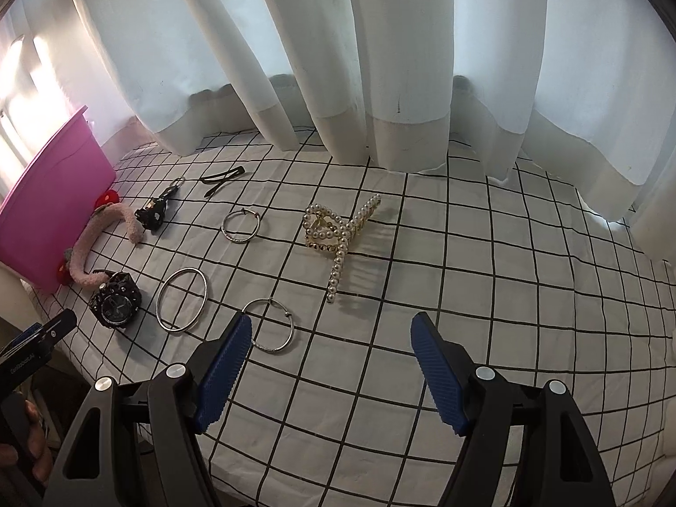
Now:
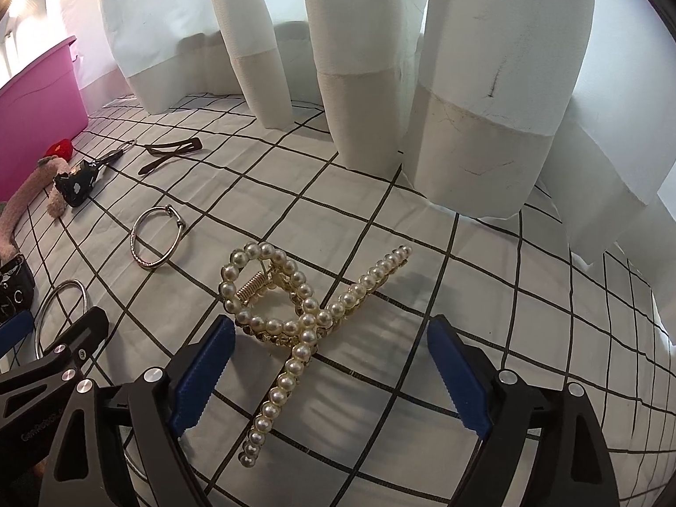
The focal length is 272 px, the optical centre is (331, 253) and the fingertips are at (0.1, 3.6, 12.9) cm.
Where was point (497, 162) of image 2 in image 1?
[414, 141]
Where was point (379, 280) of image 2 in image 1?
[368, 212]
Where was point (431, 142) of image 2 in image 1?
[379, 140]
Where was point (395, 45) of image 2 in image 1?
[349, 93]
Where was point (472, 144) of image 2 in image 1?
[398, 137]
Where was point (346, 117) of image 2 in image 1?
[333, 138]
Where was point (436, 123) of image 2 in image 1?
[379, 131]
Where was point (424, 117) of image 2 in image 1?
[373, 129]
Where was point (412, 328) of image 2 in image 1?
[392, 231]
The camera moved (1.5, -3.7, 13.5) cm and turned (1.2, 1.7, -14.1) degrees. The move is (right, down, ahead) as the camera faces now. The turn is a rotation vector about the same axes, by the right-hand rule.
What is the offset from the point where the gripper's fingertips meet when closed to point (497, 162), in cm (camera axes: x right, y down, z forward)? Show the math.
Match in image 1: (414, 141)
Lens distortion: too large to triangulate
Depth by eye ≈ 11.6 cm
Right of the camera ≈ 8.6 cm
Down from the camera ≈ -4.7 cm
Offset = (right, down, depth) - fingertips = (8.6, -4.7, 11.6) - (0.1, 3.6, 12.9) = (8.5, -8.3, -1.3) cm
Between the fingers? no
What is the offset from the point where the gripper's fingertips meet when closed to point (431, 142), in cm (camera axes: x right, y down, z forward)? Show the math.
Match in image 1: (379, 140)
Lens distortion: large, but it mostly cancels out here
Corrected for the turn = (379, 140) rotated by (-1.2, -1.7, 14.1) degrees = (395, 161)
Disparity in x = 395 - 431 = -36 px
Pixels from centre = 395 - 331 = 64 px
Depth = (focal length · move right - pixels from centre · move ahead) / disparity = (272 · 1.5 - 64 · 13.5) / (-36) = (408 - 864) / (-36) = -456 / (-36) = 12.7 cm
Right of the camera ≈ 5.2 cm
Down from the camera ≈ -5.8 cm
Offset = (right, down, depth) - fingertips = (5.2, -5.8, 12.7) - (0.1, 3.6, 12.9) = (5.1, -9.4, -0.2) cm
Between the fingers? no
